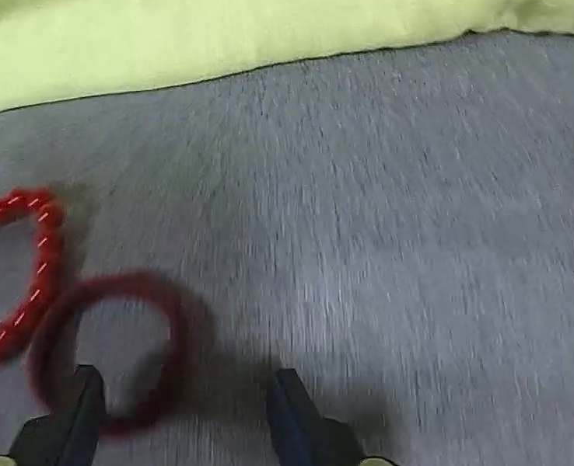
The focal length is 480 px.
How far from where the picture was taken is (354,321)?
0.440ft

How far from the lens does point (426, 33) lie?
18.1 cm

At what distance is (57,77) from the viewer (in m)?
0.171

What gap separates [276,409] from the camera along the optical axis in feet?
0.351

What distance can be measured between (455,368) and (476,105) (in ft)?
0.335

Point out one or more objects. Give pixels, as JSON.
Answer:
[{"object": "dark red ring", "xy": [124, 351]}]

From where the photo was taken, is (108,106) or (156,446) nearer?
(156,446)

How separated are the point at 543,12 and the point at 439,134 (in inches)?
3.73

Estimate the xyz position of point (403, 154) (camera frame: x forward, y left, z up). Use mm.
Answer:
(162, -41, 27)

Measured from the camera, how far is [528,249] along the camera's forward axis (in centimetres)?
14.5

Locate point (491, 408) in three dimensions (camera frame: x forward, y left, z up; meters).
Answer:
(0.122, -0.061, -0.048)

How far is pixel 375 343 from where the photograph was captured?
0.131 m

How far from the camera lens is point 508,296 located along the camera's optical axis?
13.8 cm

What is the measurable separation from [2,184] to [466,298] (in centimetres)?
16.8

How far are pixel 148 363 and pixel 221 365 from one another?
0.069 ft

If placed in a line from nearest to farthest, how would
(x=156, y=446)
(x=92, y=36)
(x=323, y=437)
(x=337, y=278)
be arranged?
(x=323, y=437) → (x=156, y=446) → (x=337, y=278) → (x=92, y=36)

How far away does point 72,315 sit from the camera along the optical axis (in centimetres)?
13.3

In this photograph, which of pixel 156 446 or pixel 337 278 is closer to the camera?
pixel 156 446
